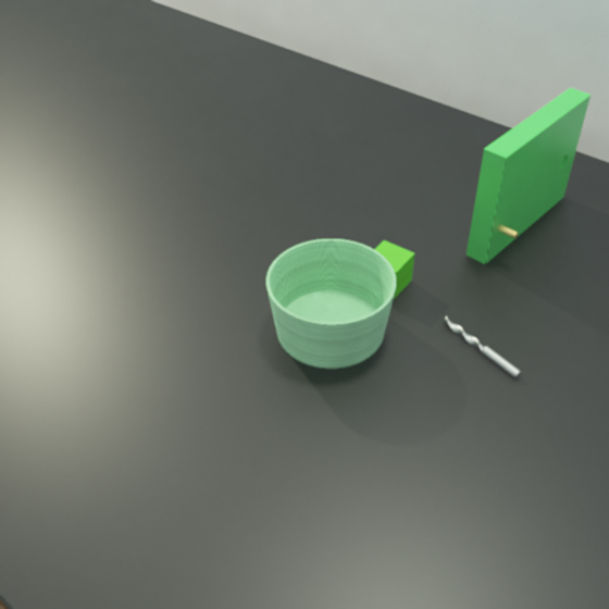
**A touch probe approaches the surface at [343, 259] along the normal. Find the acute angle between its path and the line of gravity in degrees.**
84

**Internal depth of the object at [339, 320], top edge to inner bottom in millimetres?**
60

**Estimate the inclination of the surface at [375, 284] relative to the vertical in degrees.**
7

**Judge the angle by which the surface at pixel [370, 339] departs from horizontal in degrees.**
83

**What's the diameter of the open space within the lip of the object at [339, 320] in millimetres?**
116

